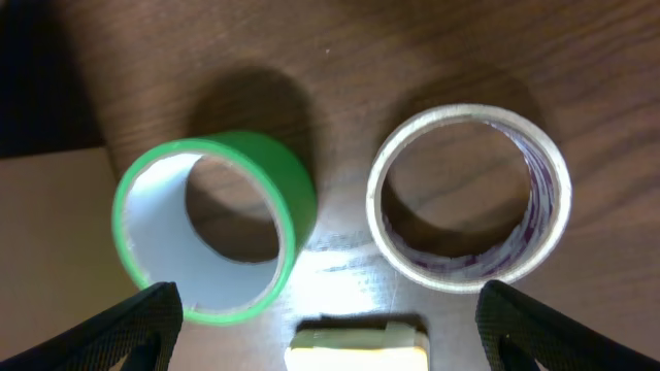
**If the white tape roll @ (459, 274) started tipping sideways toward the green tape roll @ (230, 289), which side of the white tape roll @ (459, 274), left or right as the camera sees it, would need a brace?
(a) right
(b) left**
b

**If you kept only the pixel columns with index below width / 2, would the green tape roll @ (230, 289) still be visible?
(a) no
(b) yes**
b

